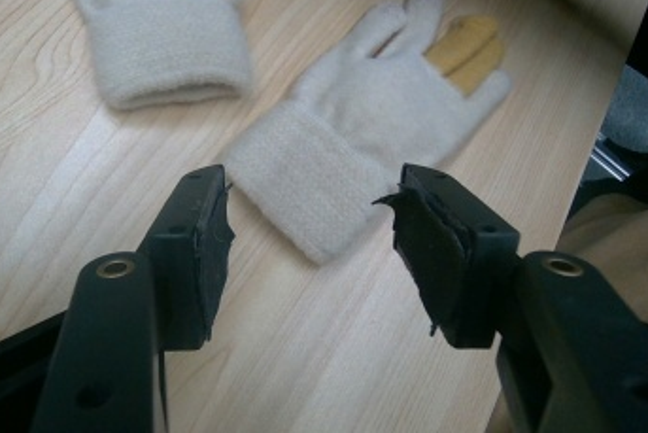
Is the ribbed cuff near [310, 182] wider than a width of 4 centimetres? Yep
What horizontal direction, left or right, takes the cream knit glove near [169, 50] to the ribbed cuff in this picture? right
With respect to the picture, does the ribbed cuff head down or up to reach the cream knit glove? up
